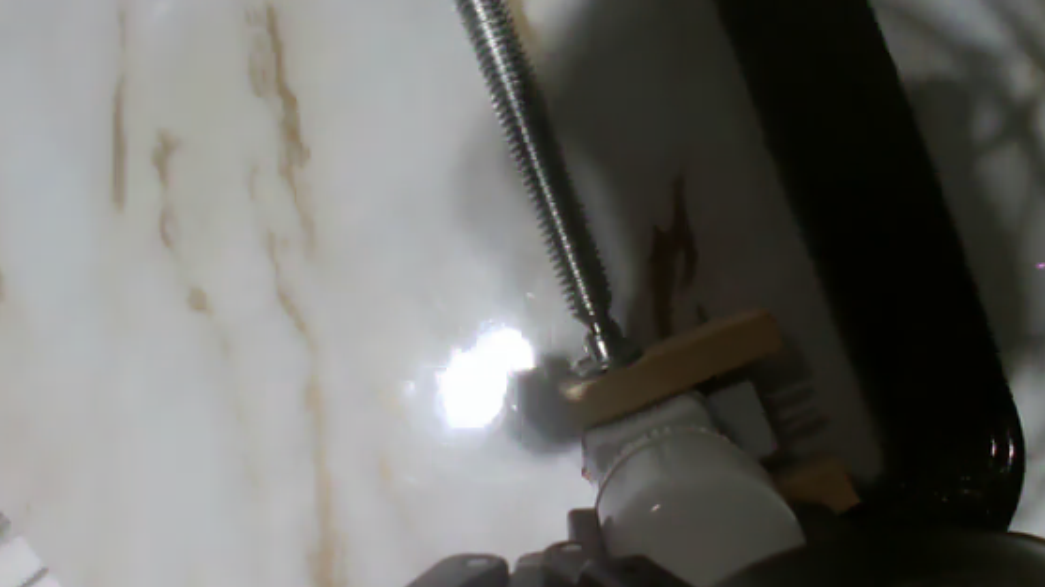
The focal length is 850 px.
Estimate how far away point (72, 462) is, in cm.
31.2
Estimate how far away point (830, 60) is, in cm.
29.0
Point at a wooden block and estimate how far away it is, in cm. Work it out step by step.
Location: (700, 355)
Endpoints: (570, 411), (776, 323)
Apparent size = √((776 − 570)² + (411 − 323)²) = 224 px
Real size ≈ 7.3 cm
Distance = focal length × real size ÷ apparent size = 850 × 7.3 ÷ 224 = 27.7 cm
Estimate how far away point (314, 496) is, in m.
0.311
